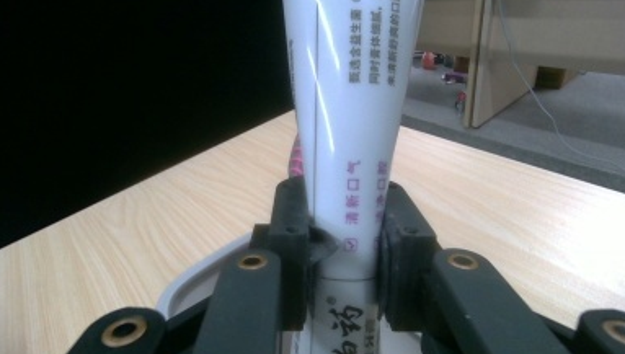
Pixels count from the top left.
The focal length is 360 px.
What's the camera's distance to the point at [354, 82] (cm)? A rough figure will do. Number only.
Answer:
7
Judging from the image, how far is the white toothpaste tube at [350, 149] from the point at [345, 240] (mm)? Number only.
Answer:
20
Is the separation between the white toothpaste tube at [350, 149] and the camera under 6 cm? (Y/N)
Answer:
N
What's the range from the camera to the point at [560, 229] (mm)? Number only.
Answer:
299
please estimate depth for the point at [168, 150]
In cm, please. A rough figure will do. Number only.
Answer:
58
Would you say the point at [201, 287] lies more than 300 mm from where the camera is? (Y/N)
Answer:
N
